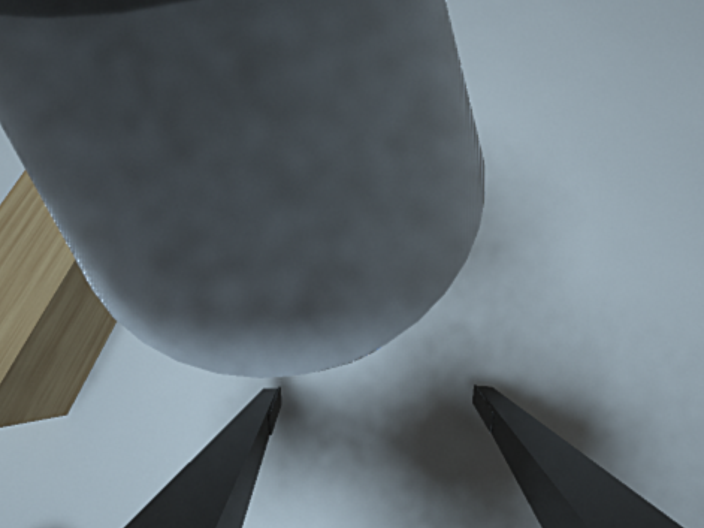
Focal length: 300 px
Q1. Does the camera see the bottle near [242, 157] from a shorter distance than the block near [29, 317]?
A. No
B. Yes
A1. B

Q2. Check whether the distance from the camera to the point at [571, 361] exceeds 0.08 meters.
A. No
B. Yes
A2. B

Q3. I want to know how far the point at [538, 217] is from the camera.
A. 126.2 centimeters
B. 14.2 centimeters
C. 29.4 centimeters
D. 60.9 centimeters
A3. B

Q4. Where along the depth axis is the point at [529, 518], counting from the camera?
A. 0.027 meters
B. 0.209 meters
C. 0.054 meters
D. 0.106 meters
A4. D

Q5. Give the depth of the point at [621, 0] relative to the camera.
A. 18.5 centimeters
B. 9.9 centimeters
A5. A

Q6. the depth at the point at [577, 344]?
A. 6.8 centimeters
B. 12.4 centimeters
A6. B

